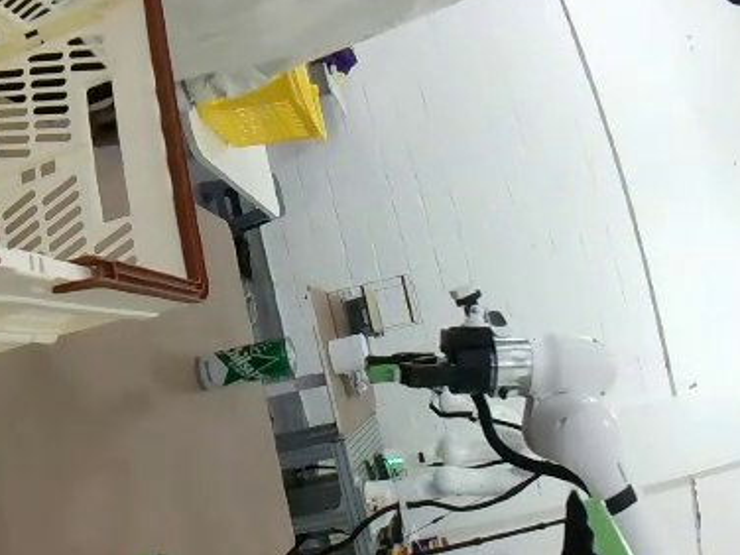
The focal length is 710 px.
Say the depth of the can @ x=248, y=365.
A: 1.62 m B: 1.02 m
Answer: B: 1.02 m
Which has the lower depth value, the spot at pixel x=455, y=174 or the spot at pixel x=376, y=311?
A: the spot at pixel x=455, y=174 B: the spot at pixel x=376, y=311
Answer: B: the spot at pixel x=376, y=311
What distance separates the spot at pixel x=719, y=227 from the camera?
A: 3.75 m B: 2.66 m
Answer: A: 3.75 m
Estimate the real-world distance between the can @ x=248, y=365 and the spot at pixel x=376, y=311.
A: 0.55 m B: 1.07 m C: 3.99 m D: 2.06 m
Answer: D: 2.06 m
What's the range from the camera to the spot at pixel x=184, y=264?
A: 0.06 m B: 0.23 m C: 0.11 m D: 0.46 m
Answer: D: 0.46 m
